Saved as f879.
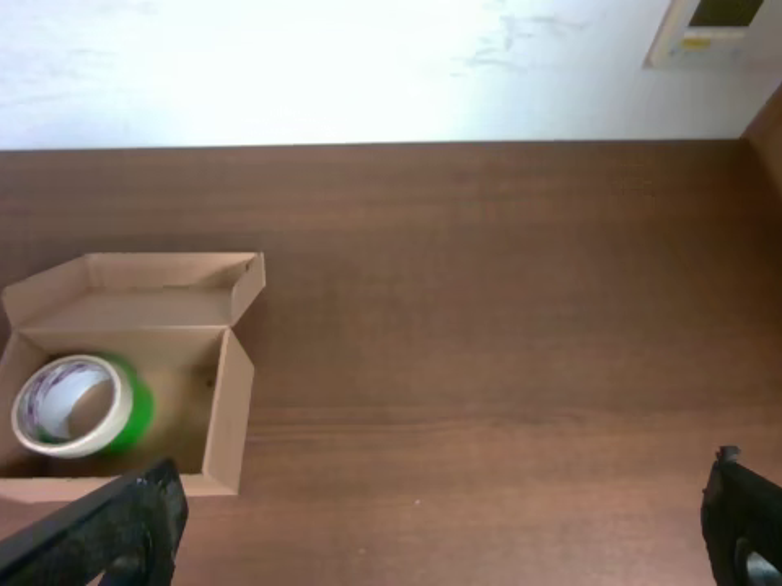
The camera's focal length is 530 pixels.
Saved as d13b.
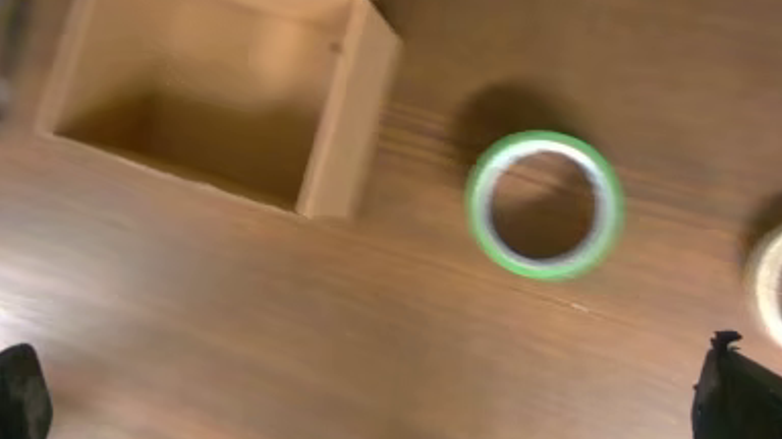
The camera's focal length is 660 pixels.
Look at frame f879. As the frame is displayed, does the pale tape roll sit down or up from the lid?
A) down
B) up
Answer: A
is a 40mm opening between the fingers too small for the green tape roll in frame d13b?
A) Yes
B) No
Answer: A
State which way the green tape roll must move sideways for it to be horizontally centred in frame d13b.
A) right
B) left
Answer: B
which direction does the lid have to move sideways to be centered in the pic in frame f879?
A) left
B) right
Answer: B
